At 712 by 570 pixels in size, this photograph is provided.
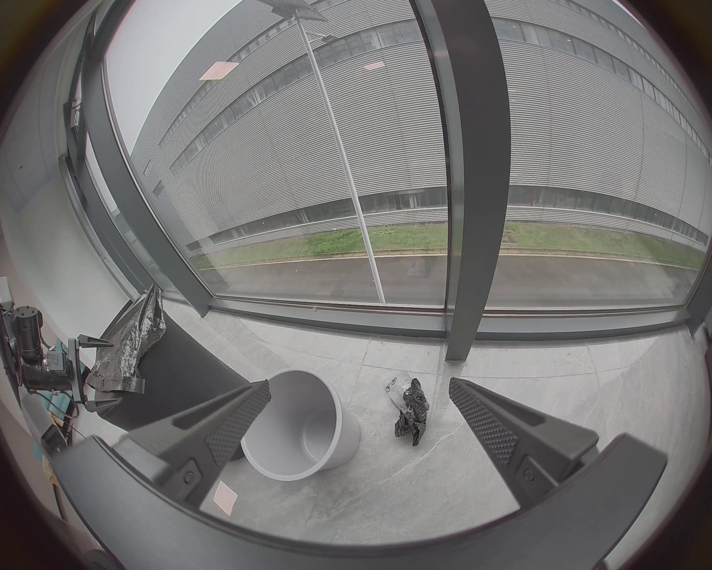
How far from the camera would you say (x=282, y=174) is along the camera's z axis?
0.466 meters

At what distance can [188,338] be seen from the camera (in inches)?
15.81

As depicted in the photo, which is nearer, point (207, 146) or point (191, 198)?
point (207, 146)

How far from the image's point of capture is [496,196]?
0.215 metres

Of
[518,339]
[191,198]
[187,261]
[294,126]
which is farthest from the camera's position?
[187,261]

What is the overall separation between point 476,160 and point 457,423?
57.3cm

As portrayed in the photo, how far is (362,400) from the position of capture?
0.529m

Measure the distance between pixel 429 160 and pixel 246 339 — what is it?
1002 millimetres

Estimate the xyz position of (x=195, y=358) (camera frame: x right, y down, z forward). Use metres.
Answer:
(-0.408, 0.184, 0.387)

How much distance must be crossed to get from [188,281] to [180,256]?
6.32 inches

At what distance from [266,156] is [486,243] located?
1.837ft

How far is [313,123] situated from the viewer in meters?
0.354

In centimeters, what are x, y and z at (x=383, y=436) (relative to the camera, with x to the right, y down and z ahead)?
(7.5, 40.4, 43.5)

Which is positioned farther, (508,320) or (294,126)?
(508,320)

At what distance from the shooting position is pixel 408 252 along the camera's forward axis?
0.530 meters

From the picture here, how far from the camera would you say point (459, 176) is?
9.73 inches

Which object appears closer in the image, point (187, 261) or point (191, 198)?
point (191, 198)

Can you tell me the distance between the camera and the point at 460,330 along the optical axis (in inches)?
16.98

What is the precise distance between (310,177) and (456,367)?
680 millimetres

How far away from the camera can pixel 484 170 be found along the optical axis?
19.9 centimetres

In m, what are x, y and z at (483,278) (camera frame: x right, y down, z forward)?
(0.233, -0.013, 0.313)

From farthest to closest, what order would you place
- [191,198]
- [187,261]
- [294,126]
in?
[187,261] > [191,198] > [294,126]

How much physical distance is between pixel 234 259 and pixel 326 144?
68.1cm
